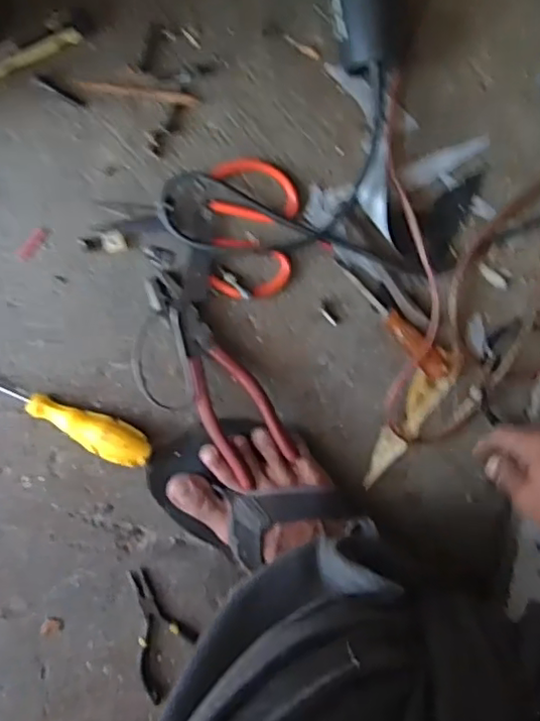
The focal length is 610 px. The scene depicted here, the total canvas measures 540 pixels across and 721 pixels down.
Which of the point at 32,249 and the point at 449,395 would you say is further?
the point at 449,395

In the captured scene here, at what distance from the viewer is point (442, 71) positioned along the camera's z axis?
0.539 metres

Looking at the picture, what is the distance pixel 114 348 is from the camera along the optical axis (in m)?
0.532

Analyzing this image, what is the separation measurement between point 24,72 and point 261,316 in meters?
0.280

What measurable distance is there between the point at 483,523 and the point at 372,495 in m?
0.113

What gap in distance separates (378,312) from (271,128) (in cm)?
18.5

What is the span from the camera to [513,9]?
53.6 centimetres

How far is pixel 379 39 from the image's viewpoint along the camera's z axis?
1.595ft

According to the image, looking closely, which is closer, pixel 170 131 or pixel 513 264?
pixel 170 131

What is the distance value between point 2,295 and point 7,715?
371 millimetres

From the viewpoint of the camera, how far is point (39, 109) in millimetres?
503

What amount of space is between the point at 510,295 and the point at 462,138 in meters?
0.149

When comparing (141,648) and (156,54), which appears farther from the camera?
(141,648)

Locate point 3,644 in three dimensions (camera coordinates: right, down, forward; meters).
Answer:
(-0.235, 0.250, 0.544)

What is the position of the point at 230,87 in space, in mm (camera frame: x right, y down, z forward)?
(-34, -232, 519)

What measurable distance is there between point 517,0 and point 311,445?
43.2 cm

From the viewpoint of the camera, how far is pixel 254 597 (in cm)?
41.0

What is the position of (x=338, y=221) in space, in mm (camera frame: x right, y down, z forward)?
(59, -120, 528)

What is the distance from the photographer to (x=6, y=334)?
1.711 feet

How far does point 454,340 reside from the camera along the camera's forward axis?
56.5cm

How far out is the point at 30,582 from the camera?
21.38 inches
